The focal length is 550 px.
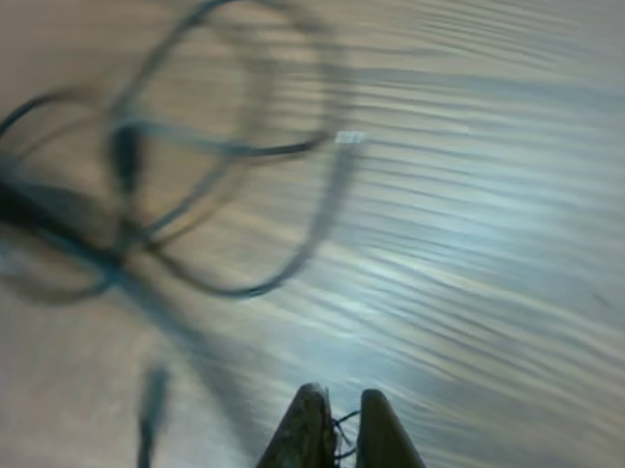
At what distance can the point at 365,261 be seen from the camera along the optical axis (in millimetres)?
307

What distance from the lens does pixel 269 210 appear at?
0.324 meters

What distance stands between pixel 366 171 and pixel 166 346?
0.155m

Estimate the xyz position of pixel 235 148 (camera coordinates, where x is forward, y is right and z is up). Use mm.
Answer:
(333, -45, 51)

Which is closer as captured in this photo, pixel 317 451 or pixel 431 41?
pixel 317 451

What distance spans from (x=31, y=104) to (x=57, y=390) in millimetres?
183

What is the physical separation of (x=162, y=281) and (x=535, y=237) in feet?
0.704

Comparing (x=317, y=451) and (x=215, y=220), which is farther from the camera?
(x=215, y=220)

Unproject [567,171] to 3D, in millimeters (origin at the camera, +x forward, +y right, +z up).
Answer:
(284, 137, 34)

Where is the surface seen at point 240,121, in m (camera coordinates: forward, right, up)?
(0.333, -0.042, 0.068)

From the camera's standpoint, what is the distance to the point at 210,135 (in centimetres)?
33.8

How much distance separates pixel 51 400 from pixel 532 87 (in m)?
0.335

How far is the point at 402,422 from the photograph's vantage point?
29.5cm

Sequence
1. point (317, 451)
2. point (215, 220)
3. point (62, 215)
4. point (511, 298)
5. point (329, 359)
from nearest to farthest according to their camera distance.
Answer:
point (317, 451), point (511, 298), point (329, 359), point (215, 220), point (62, 215)

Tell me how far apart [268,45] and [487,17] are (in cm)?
13.0

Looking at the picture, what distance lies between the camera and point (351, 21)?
32.2 centimetres

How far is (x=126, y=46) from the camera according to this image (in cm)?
35.8

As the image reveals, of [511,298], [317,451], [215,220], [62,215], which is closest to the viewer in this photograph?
[317,451]

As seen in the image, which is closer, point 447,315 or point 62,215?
point 447,315

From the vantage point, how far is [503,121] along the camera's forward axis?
11.61 inches

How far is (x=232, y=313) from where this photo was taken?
0.324 metres

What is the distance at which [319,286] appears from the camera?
31.2cm

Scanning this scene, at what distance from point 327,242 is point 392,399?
0.092 metres
